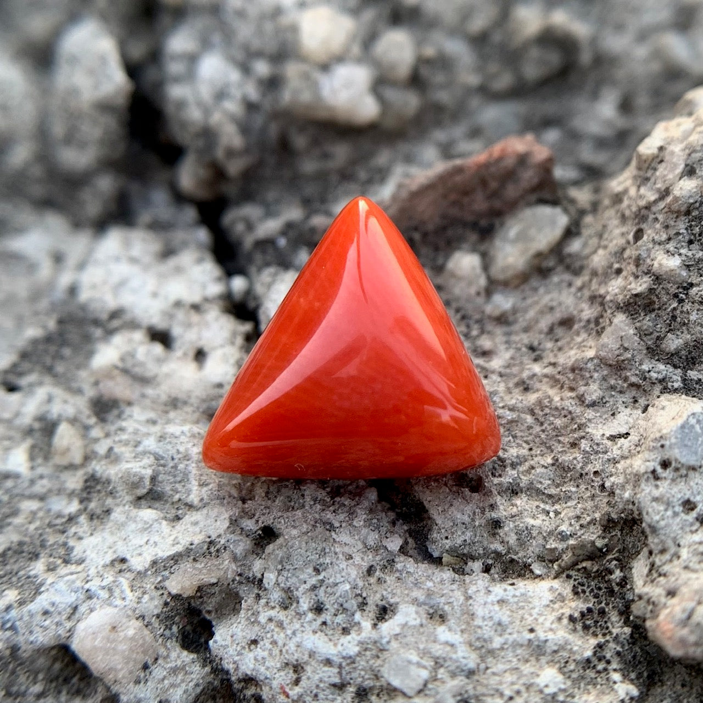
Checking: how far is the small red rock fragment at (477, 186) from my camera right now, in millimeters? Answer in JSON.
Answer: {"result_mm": 54}
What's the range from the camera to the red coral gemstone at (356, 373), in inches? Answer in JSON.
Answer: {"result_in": 1.7}
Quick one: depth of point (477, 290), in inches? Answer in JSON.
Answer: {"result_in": 2.1}
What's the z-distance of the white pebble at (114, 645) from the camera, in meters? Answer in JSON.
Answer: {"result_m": 0.043}
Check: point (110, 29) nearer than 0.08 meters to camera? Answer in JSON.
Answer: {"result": true}
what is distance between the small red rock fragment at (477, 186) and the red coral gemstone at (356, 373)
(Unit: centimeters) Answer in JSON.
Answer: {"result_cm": 1.5}
